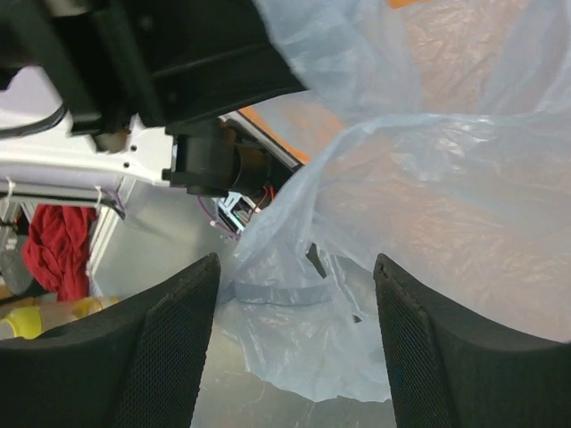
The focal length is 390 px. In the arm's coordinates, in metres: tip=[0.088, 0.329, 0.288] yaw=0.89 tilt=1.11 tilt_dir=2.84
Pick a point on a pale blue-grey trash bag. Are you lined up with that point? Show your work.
Pale blue-grey trash bag: at (502, 173)
Where the gripper would land if it went straight down: (474, 258)
Offset right in the image ≈ 0.029 m
Offset up in the image ≈ 0.080 m
Image right, in the arm's axes = (cos(yaw), sin(yaw)) = (cos(0.89), sin(0.89)) = (0.629, 0.777)
Image up, in the arm's axes = (-sin(yaw), cos(yaw)) = (-0.777, 0.629)
Move = offset right × image right + offset up × image up = 0.029 × (0.629, 0.777) + 0.080 × (-0.777, 0.629) = (-0.044, 0.073) m
Goal = tip + move = (0.088, 0.329) + (-0.044, 0.073) = (0.044, 0.402) m
Length of the move = √((-0.044)² + 0.073²) = 0.085 m
Lined up (within 0.02 m)? 0.085 ≥ 0.02, so no
